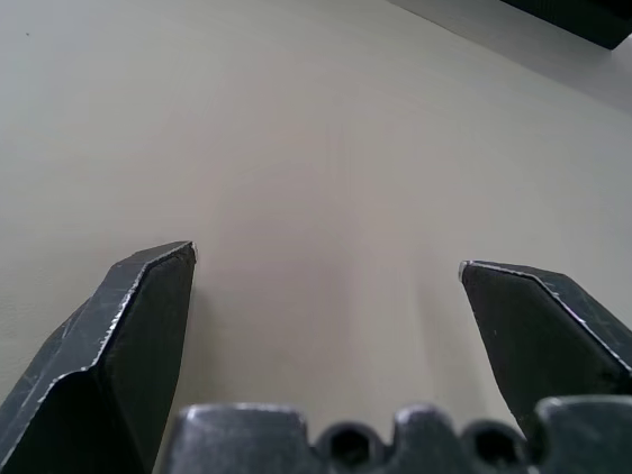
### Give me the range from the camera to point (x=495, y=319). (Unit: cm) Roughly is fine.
around 9 centimeters

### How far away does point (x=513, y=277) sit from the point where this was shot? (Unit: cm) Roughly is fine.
around 8 centimeters

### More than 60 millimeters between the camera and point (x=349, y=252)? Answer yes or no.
yes

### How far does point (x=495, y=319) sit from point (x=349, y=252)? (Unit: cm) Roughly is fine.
around 5 centimeters

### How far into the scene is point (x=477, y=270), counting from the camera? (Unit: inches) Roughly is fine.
around 4 inches

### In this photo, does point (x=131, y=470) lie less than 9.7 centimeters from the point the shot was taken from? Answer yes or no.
yes

